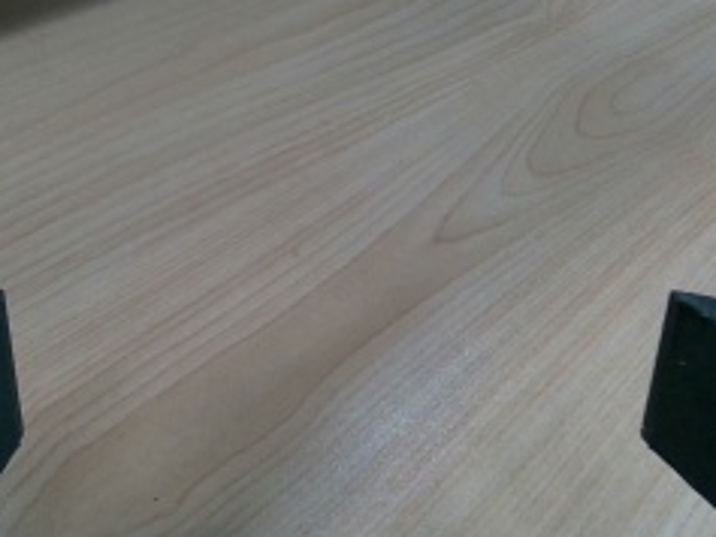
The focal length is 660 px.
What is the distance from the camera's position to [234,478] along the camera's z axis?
0.577 feet

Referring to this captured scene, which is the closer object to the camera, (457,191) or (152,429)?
(152,429)

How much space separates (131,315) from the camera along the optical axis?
8.06 inches

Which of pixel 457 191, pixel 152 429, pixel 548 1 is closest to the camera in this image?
pixel 152 429

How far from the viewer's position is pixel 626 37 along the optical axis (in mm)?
376

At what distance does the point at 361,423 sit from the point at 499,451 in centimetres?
4.1

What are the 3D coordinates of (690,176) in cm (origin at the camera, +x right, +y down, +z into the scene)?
(13.8, -3.9, 29.9)

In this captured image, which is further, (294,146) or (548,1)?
(548,1)

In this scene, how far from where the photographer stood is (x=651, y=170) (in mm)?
298

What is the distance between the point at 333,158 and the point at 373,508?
0.480 feet

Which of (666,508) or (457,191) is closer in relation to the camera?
(666,508)

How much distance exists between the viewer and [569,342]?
228 mm

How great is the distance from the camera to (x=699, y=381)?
0.293ft

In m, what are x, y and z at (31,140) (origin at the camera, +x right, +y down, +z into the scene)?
(-0.133, -0.053, 0.252)

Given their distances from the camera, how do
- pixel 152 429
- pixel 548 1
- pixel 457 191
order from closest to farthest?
pixel 152 429 → pixel 457 191 → pixel 548 1

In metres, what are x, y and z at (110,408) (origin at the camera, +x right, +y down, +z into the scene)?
(-0.072, 0.041, 0.182)

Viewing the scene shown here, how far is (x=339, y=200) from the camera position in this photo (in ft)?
0.840

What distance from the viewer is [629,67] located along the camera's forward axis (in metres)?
0.355

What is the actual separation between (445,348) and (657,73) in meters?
0.220

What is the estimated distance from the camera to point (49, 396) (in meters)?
0.181

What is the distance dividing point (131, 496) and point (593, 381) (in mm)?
145

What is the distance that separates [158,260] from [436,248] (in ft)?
0.330

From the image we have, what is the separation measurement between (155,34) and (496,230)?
7.58 inches
